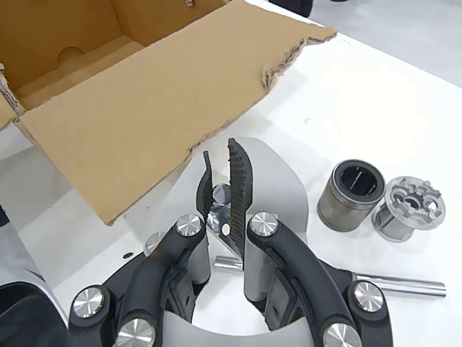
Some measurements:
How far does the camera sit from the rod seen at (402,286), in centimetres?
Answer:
It's 26.3 cm away.
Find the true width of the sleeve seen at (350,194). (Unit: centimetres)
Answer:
It measures about 4.9 cm.
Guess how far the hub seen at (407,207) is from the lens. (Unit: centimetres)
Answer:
The depth is 26.0 cm.
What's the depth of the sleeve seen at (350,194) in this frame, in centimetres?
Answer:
It's roughly 25.6 cm from the lens.
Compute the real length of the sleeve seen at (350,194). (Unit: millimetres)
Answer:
About 81 mm, I think.
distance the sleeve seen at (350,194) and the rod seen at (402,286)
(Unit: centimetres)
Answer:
Roughly 10.6 cm in a straight line.
